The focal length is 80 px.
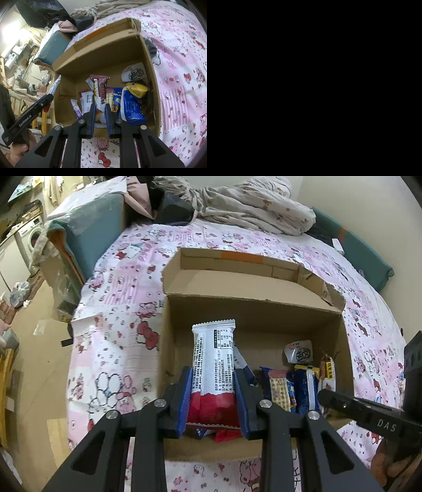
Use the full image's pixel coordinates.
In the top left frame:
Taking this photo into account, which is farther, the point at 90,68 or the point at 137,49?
the point at 90,68

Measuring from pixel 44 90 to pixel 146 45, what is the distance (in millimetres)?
2492

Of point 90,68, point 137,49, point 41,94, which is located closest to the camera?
point 137,49

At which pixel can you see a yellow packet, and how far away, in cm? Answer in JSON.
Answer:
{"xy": [137, 90], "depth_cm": 14.2}

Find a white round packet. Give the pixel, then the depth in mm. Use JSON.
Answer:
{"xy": [134, 73], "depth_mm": 199}

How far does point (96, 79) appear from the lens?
133 mm

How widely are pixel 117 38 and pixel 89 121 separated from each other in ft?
0.502

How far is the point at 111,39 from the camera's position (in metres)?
0.149

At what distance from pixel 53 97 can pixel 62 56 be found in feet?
0.652

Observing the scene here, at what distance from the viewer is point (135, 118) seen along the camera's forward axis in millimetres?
137

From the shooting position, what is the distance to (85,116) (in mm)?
90

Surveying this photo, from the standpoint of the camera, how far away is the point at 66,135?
63mm

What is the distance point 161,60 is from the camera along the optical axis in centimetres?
18.5

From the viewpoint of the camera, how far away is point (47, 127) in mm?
1186

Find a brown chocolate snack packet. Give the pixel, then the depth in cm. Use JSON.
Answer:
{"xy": [100, 93], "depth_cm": 12.2}

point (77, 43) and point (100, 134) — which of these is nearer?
point (100, 134)

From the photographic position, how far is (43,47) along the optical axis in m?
0.459

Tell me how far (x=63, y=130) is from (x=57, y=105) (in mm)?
200

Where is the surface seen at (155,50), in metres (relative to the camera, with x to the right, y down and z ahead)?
(0.175, -0.113, 0.189)

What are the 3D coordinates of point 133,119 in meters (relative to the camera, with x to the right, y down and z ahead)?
(0.064, 0.065, 0.138)
